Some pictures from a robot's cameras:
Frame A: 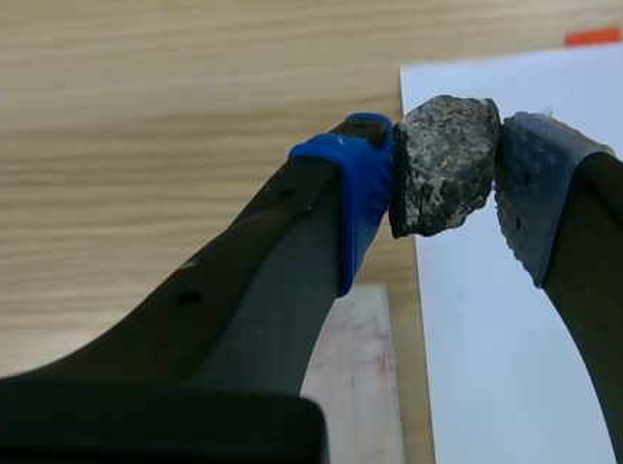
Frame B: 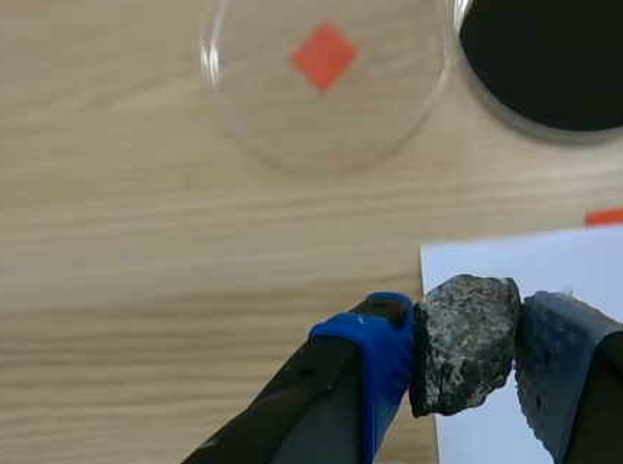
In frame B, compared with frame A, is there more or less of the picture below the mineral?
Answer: less
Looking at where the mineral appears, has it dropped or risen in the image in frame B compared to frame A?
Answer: dropped
